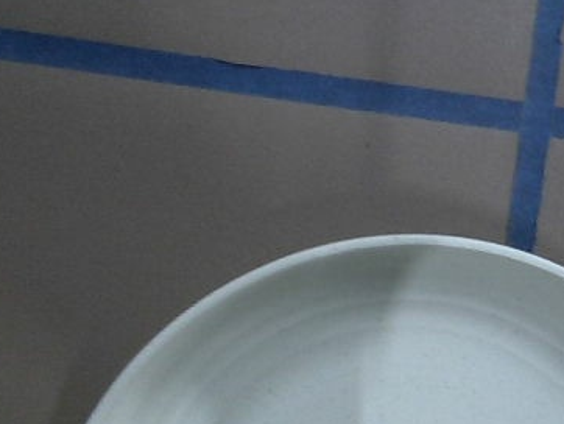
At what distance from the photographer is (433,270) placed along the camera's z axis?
208mm

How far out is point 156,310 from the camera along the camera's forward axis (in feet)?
0.739

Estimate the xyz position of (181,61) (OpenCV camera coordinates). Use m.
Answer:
(-0.031, -0.046, 0.230)

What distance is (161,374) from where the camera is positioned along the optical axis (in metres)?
0.204

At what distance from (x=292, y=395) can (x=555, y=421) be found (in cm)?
8.1

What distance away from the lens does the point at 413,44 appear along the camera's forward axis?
22.7cm

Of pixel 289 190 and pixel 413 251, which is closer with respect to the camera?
pixel 413 251

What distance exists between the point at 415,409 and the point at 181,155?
10.6cm

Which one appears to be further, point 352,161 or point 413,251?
point 352,161

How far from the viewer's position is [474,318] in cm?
21.4

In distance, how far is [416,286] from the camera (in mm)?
212

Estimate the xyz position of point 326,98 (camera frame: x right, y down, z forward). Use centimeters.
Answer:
(1.4, -3.5, 22.8)

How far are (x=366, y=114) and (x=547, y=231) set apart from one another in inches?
2.67

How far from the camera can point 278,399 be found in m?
0.217

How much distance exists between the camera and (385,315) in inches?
8.48

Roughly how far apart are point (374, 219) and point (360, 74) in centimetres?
4.6

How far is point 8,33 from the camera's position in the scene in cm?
23.3

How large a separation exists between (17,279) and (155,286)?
0.041 m

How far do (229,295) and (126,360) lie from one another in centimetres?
4.7

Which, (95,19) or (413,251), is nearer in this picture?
(413,251)

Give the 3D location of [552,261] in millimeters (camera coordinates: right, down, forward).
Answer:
(85, 15, 221)
